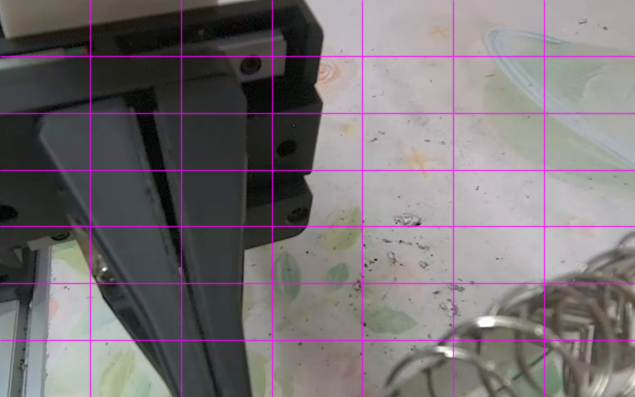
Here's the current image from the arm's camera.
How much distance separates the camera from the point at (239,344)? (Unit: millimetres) 98
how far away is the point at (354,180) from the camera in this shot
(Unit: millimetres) 381
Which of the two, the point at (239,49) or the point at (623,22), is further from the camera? point at (623,22)
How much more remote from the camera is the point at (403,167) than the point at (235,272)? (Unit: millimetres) 289
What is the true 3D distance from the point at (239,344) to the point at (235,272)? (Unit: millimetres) 14
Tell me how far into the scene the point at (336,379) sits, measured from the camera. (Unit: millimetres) 269
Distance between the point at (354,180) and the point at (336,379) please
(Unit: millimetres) 154
